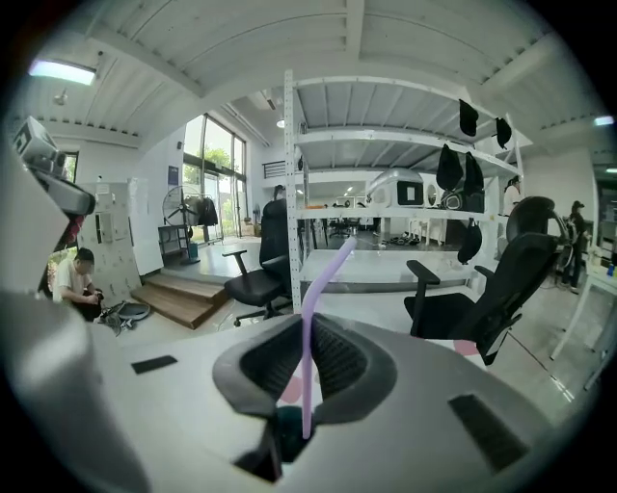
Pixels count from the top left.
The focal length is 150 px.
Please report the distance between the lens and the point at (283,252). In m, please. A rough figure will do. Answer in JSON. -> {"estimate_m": 1.3}
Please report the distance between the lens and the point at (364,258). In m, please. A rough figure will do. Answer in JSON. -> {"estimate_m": 1.1}
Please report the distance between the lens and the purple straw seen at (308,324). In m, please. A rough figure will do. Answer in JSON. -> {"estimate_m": 0.1}
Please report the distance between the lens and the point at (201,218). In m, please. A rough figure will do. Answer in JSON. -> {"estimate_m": 3.2}
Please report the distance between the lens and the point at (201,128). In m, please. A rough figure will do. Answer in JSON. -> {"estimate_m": 3.2}
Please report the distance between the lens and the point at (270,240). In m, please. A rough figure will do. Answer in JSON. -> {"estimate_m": 1.4}
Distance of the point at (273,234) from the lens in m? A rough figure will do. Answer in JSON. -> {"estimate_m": 1.4}
